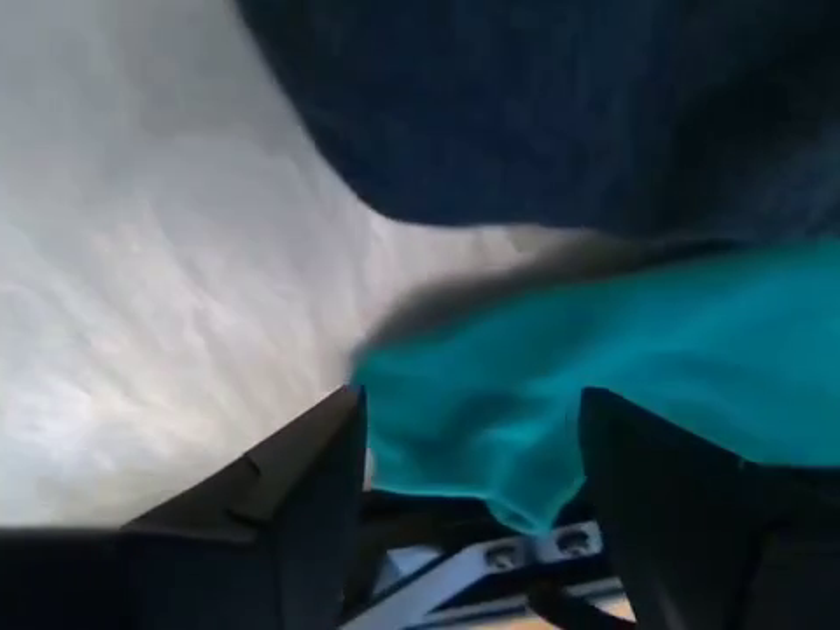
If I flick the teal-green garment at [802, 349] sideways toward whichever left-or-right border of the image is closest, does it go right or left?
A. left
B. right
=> B
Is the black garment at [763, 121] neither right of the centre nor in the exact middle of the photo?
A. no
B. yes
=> A
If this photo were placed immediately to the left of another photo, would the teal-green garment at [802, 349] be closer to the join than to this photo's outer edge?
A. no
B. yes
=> B
